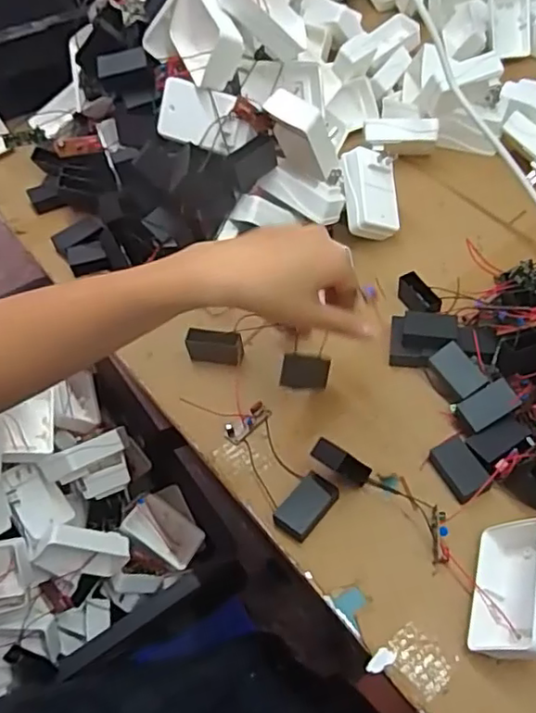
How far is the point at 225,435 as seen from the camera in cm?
51.7

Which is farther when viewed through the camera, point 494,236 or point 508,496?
point 494,236

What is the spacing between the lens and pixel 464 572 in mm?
418

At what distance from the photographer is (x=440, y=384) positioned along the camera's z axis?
54.0 centimetres

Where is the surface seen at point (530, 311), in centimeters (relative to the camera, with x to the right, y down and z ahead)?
(23.5, -3.8, 50.8)

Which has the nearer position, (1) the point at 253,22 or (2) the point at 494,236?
(1) the point at 253,22

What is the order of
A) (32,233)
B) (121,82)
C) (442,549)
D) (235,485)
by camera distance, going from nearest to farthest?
(442,549), (235,485), (121,82), (32,233)

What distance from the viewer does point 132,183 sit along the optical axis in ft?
2.028

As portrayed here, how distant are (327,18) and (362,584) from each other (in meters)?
0.747

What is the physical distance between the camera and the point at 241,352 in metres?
0.567

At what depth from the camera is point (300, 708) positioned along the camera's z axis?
1.733 ft

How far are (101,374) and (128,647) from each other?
1.274 feet

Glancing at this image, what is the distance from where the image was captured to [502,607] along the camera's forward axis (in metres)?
0.401

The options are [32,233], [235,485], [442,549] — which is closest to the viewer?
[442,549]

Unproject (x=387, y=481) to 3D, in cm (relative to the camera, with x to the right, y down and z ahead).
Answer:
(9.9, 10.4, 47.1)

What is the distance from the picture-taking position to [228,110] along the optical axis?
0.568m

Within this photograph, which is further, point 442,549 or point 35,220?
point 35,220

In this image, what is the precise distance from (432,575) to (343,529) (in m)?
0.076

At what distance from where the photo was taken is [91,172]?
70.9 centimetres

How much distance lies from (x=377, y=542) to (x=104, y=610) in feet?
1.358

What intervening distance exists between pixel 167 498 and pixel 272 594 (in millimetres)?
501

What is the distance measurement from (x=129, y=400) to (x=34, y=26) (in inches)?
19.17

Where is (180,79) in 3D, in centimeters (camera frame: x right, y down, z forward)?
(-7.5, -25.1, 58.0)
